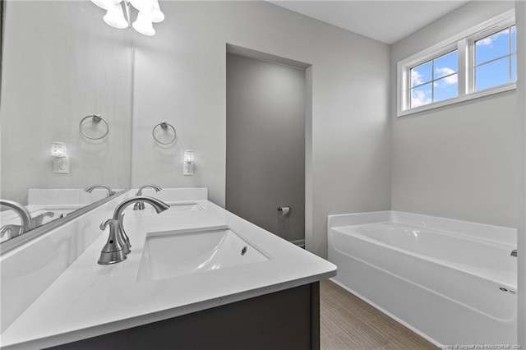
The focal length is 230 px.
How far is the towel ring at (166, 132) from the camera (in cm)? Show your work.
Opposite edges: (151, 133), (177, 133)
Physical size ~ 19.9 cm
Apparent size = 177 - 151 = 26 px
Distance = focal length * physical size / apparent size = 230 * 19.9 / 26 = 176.0 cm
